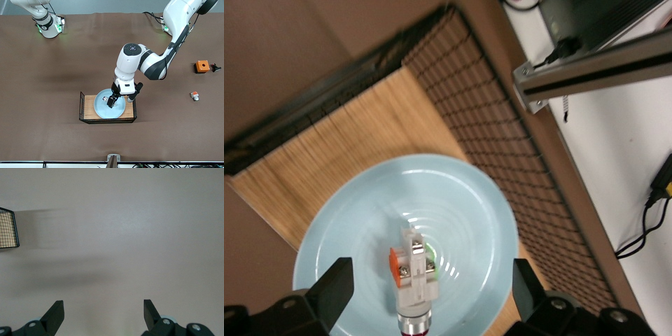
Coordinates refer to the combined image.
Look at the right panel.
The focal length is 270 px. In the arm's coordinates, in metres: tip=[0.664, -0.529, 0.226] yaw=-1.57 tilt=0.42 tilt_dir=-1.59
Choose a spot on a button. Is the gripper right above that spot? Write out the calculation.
Button: at (415, 269)
Spot straight below the gripper: (414, 251)
Error right in the picture ≈ 0.000 m
Error up in the picture ≈ -0.013 m
Picture right, in the arm's axes = (cos(yaw), sin(yaw)) = (cos(-1.57), sin(-1.57)) = (0.001, -1.000)
Picture up, in the arm's axes = (-sin(yaw), cos(yaw)) = (1.000, 0.001)
Move = error right · picture right + error up · picture up = 0.000 · (0.001, -1.000) + (-0.013) · (1.000, 0.001) = (-0.013, 0.000) m
Goal = tip + move = (0.664, -0.529) + (-0.013, 0.000) = (0.651, -0.529) m
Distance to move = √((-0.013)² + 0.000²) = 0.013 m
Lined up (within 0.02 m)? 0.013 < 0.02, so yes
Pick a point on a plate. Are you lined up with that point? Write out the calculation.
Plate: at (454, 196)
Spot straight below the gripper: (414, 251)
Error right in the picture ≈ 0.046 m
Error up in the picture ≈ 0.032 m
Picture right, in the arm's axes = (cos(yaw), sin(yaw)) = (cos(-1.57), sin(-1.57)) = (0.001, -1.000)
Picture up, in the arm's axes = (-sin(yaw), cos(yaw)) = (1.000, 0.001)
Move = error right · picture right + error up · picture up = 0.046 · (0.001, -1.000) + 0.032 · (1.000, 0.001) = (0.032, -0.046) m
Goal = tip + move = (0.664, -0.529) + (0.032, -0.046) = (0.696, -0.575) m
Distance to move = √(0.032² + (-0.046)²) = 0.056 m
Lined up (within 0.02 m)? 0.056 ≥ 0.02, so no
